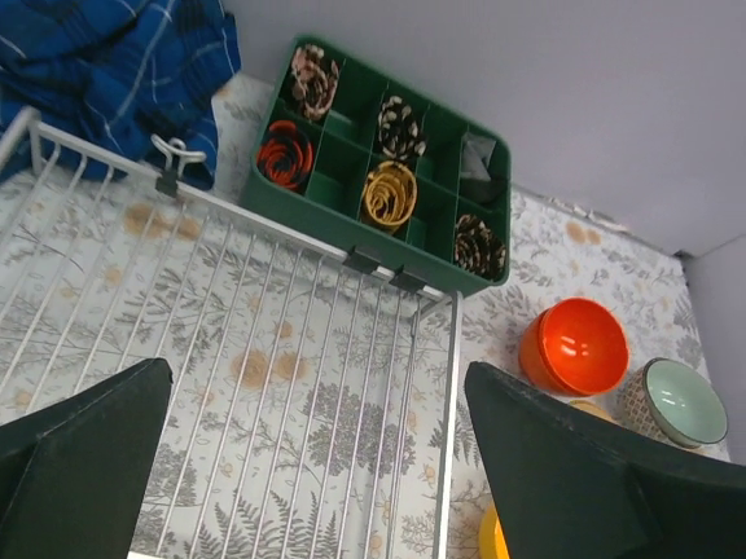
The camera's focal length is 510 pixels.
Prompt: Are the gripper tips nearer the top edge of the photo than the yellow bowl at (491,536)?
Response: Yes.

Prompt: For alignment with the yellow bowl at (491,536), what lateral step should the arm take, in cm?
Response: The off-center distance of the yellow bowl at (491,536) from the gripper centerline is 15.9 centimeters to the right.

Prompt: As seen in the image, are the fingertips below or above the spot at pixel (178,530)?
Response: The fingertips appear above the spot at pixel (178,530) in the image.

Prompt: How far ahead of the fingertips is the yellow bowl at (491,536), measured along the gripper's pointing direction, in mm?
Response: The along-axis distance from the fingertips to the yellow bowl at (491,536) works out to 58 millimeters.

